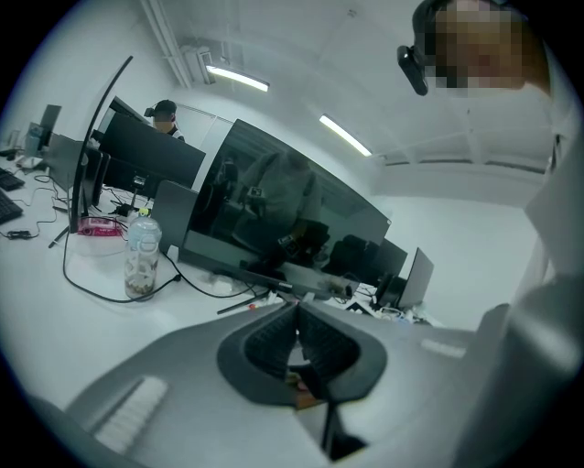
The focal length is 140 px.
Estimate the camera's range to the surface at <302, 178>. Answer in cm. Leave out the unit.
34.6
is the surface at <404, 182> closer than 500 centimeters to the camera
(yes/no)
Yes
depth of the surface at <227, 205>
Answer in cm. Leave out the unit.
31.1
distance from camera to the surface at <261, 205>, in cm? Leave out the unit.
33.3
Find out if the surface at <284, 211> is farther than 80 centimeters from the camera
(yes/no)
No
